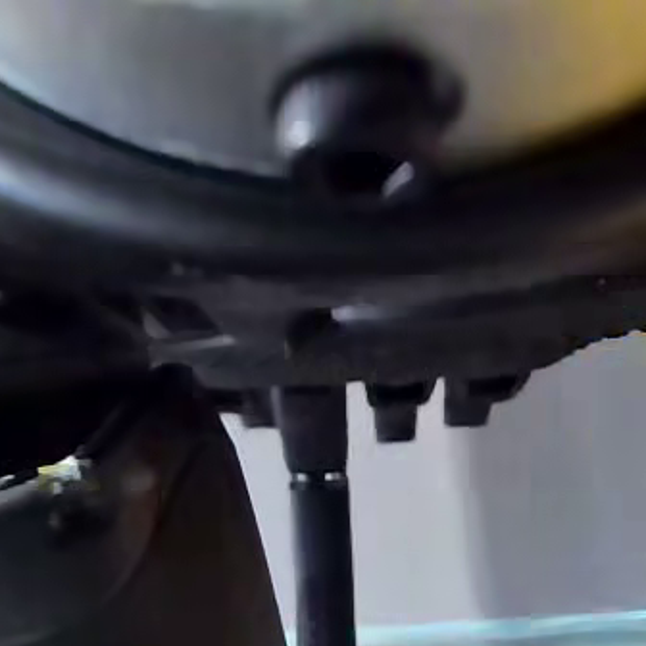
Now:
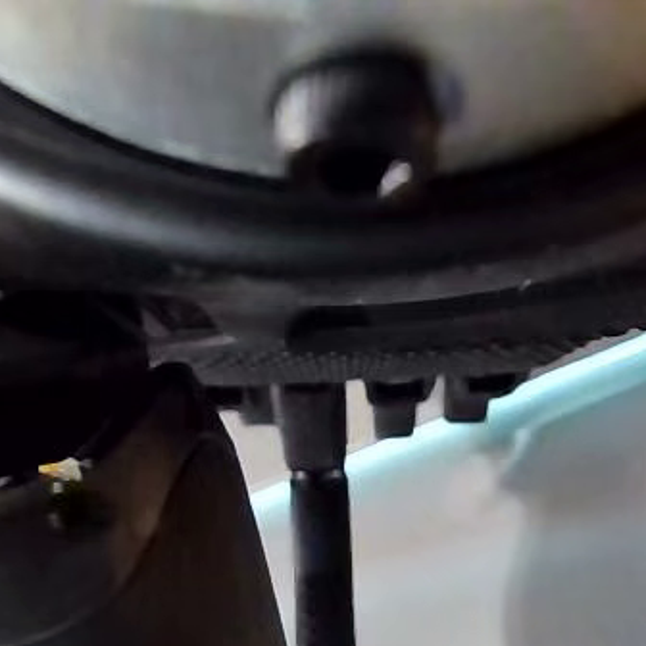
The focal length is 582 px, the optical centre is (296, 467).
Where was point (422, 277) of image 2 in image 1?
on the gripper
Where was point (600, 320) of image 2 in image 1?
on the gripper
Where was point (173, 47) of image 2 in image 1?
moved
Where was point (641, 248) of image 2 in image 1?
on the gripper
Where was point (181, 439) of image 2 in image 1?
on the gripper
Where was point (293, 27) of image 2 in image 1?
moved
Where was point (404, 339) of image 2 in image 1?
on the gripper
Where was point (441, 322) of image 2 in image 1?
on the gripper
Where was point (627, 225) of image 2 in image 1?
on the gripper
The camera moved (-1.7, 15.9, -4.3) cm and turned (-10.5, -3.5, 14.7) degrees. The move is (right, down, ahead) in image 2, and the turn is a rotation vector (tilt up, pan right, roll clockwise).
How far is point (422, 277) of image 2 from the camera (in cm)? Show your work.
Same point in image 1: it moves with the camera, so can't triangulate
Depth by eye ≈ 6.5 cm
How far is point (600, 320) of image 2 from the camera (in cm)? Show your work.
Same point in image 1: it moves with the camera, so can't triangulate
Depth by eye ≈ 7.4 cm
